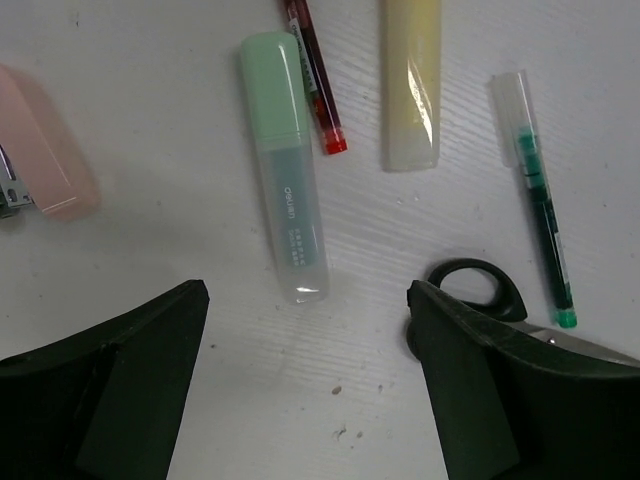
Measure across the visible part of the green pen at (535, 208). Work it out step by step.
Real size ≈ 14.1 cm
Edges: (506, 73), (562, 327)
Apparent size = sqrt((562 - 506)^2 + (327 - 73)^2) = 260 px
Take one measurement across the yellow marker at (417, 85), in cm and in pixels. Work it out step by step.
Real size ≈ 2.3 cm
Edges: (387, 85), (439, 85)
Apparent size = 439 - 387 = 52 px
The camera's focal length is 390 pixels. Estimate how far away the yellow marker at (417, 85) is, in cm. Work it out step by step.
Depth = focal length * real size / apparent size = 390 * 2.3 / 52 = 17.2 cm
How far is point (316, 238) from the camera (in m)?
0.18
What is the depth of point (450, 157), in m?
0.19
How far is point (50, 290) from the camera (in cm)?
17.9
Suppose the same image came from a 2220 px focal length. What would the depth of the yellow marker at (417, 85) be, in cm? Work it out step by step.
Depth = focal length * real size / apparent size = 2220 * 2.3 / 52 = 98.2 cm
